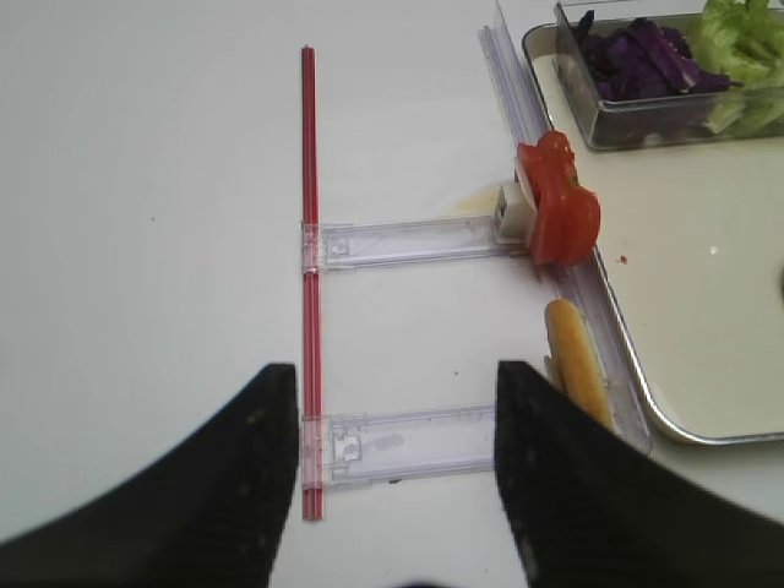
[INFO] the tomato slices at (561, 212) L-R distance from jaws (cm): right: 10.1
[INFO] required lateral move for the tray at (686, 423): right
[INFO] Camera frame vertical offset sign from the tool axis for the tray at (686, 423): down
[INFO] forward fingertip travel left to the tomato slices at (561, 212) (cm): 24.0
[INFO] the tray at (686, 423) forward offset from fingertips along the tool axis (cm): 18.0
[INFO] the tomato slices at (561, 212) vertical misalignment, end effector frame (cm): down: 3.1
